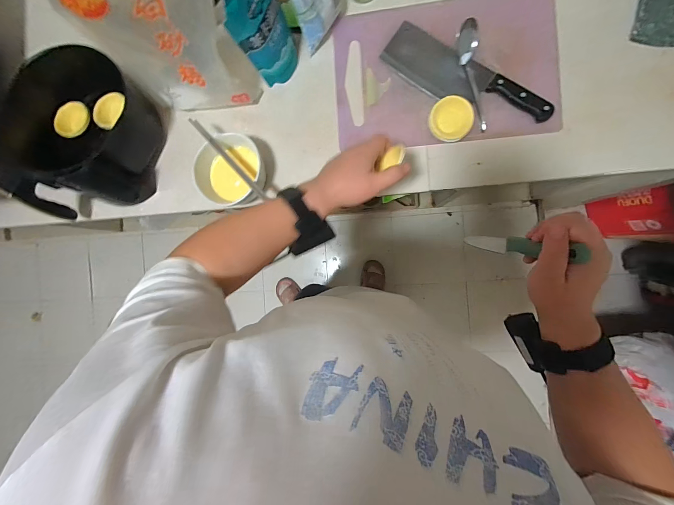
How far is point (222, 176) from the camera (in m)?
0.480
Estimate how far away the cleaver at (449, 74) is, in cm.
47.7
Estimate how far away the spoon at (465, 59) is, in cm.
45.9
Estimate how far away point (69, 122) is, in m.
0.516
